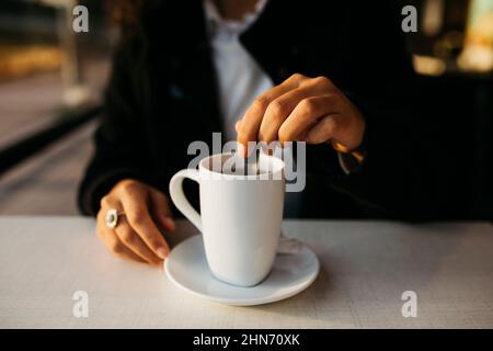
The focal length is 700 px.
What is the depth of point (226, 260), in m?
0.648
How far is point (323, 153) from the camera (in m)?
0.788
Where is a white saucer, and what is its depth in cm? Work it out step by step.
Pixel: (225, 293)
Opposite edges: (164, 270), (313, 280)
Size in the image = sqrt((313 - 164)^2 + (280 - 270)^2) = 149 px
True size: about 14.2 cm
Depth = focal length * true size / size in the image = 700 * 14.2 / 149 = 66.7 cm
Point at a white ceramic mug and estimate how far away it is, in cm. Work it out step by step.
Pixel: (236, 216)
Opposite edges: (219, 154), (254, 284)
Size in the image = sqrt((254 - 219)^2 + (284 - 154)^2) = 135 px
True size: about 12.3 cm
Depth = focal length * true size / size in the image = 700 * 12.3 / 135 = 63.8 cm
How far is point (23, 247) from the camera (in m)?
0.755
